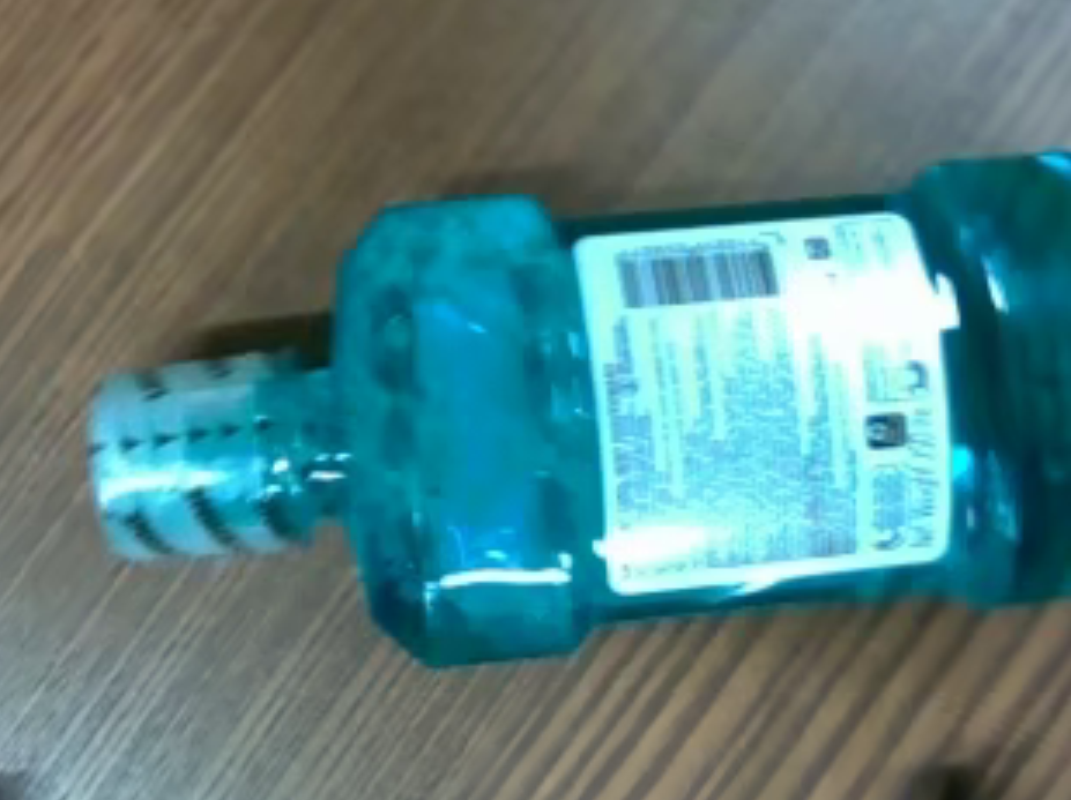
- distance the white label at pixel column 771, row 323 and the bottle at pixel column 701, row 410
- Close to 0.017 m.
